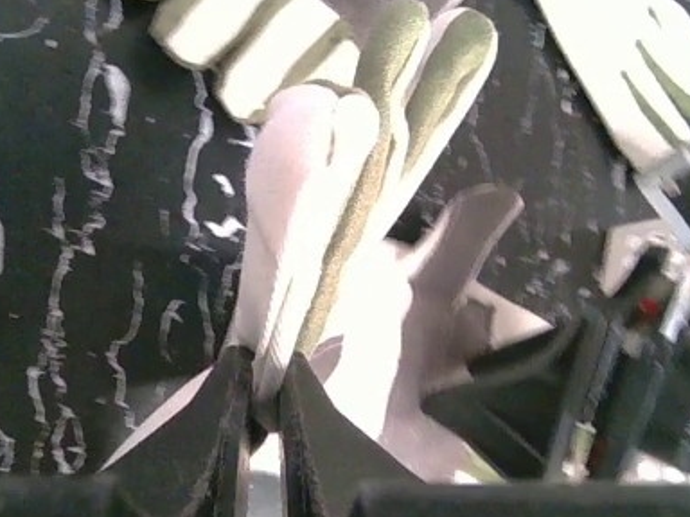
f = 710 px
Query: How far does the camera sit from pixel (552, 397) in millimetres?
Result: I'd say 321mm.
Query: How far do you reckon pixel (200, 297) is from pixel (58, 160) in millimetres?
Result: About 87mm apart.
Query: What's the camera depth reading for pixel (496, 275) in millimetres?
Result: Around 440mm.
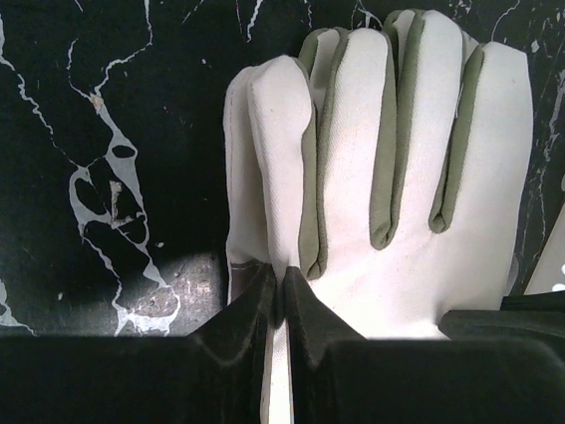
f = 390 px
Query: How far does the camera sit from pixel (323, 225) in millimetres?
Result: I'd say 156mm.
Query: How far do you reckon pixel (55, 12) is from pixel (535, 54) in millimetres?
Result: About 239mm apart.
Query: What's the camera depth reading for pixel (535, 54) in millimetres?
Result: Around 224mm.
